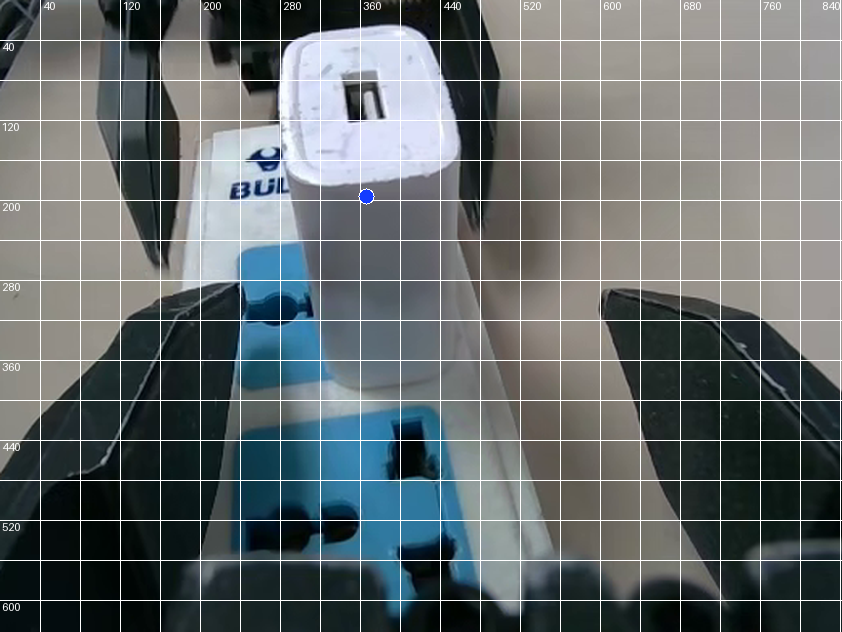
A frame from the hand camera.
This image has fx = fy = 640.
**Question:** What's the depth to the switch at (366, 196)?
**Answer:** approx. 8.7 cm

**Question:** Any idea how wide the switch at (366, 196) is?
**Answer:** approx. 2.3 cm

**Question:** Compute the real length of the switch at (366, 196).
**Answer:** approx. 6.1 cm

